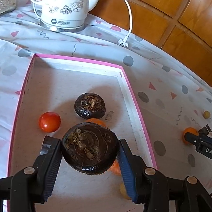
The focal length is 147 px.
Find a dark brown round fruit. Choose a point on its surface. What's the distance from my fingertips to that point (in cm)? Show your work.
Where the fingertips would meet: pixel (88, 142), depth ≈ 13.1 cm
Dark brown round fruit: pixel (90, 148), depth ≈ 10.4 cm
Ahead = object depth - fingertip depth = 10.4 - 13.1 = -2.7 cm
Right of the fingertips ≈ 0.1 cm
Down from the fingertips ≈ -0.2 cm
Total distance = √(ahead² + right² + down²) = √((-2.7)² + 0.1² + (-0.2)²) = 2.7 cm
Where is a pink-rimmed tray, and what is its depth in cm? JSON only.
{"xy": [20, 110], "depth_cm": 19.1}
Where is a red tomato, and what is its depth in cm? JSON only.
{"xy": [49, 121], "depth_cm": 18.7}
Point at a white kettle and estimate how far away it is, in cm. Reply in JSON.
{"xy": [66, 7], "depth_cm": 34.2}
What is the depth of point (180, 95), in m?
0.385
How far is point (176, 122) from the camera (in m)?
0.301
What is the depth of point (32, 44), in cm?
31.8
